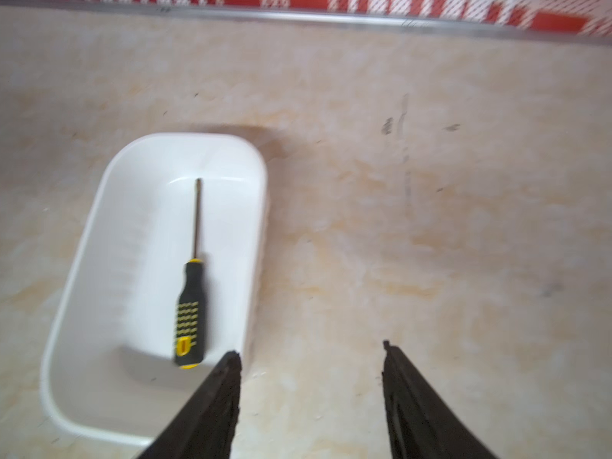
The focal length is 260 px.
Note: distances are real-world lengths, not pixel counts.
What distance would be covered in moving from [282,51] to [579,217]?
1.341ft

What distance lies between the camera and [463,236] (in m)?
0.271

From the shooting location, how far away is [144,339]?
268 millimetres

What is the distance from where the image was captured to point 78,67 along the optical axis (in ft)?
1.386

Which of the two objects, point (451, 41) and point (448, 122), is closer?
point (448, 122)

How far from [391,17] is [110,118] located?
441 millimetres

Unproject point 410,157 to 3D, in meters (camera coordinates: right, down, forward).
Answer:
(0.123, -0.079, 0.302)

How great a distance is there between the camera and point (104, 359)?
246 millimetres

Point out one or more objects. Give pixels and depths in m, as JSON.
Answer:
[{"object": "table", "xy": [456, 238], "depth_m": 0.271}, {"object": "bin", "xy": [98, 278], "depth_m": 0.241}, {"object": "screwdriver", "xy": [190, 310], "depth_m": 0.254}]

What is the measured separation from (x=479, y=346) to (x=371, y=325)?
0.323 feet

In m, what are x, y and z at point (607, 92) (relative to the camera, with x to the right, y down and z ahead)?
(0.362, -0.153, 0.308)

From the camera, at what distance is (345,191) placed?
11.66 inches

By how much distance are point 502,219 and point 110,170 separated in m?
0.405

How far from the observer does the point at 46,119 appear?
0.397 m

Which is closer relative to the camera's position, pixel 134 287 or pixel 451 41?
pixel 134 287

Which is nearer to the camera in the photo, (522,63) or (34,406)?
(34,406)

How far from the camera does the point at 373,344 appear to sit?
9.81 inches

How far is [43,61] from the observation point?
436 mm
